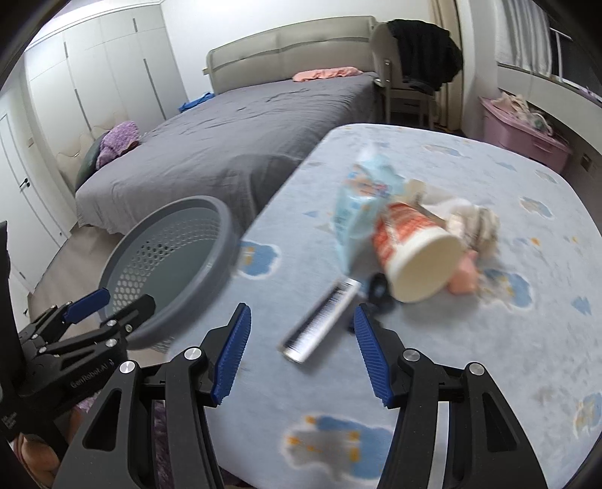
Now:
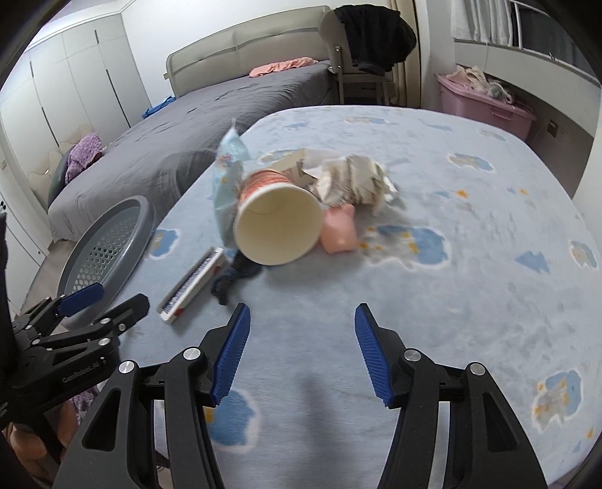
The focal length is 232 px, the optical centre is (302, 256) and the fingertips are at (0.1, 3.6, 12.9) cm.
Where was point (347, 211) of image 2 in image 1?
[472, 257]
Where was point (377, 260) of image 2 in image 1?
[488, 302]
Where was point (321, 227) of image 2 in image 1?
[455, 270]
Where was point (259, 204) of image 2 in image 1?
[428, 249]
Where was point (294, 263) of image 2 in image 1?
[426, 302]
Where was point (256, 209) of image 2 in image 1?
[423, 253]
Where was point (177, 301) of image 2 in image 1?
[310, 339]
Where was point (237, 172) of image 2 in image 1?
[385, 203]
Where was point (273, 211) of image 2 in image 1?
[432, 256]
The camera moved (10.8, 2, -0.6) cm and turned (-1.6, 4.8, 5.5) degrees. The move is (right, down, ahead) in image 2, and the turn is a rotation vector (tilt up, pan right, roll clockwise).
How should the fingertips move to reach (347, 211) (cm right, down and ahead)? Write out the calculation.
In image 1: (472, 257)
Lens distortion: too large to triangulate
Depth: about 19.8 cm
Right of the camera = (x - centre x) * depth / focal length = (347 - 302) * 19.8 / 232 = 3.8 cm
Down from the camera = (y - centre y) * depth / focal length = (211 - 256) * 19.8 / 232 = -3.8 cm
Offset = (right, down, depth) - fingertips = (3.8, -3.8, 19.8) - (0.1, 3.6, 12.9) = (3.7, -7.4, 6.9) cm
Between the fingers? no
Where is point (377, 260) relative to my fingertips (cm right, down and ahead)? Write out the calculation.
In image 1: (488, 302)
Lens distortion: too large to triangulate
Depth: about 19.2 cm
Right of the camera: about 6.5 cm
Down from the camera: about 0.3 cm
Offset = (right, down, depth) - fingertips = (6.5, 0.3, 19.2) - (0.1, 3.6, 12.9) = (6.4, -3.3, 6.3) cm
Between the fingers? no
